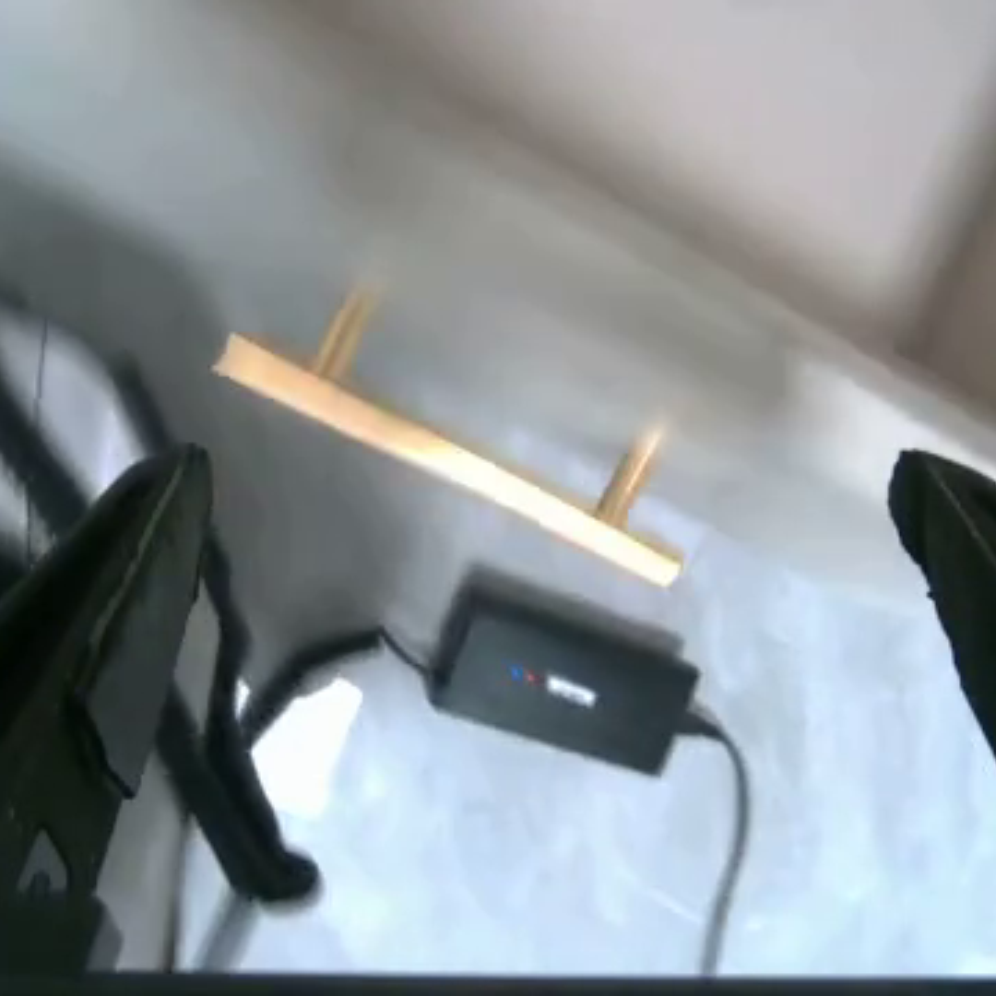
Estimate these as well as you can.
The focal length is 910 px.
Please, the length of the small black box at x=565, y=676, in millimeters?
237 millimeters.
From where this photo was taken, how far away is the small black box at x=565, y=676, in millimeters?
790 millimeters.
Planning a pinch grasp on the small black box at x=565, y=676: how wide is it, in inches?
4.9 inches.
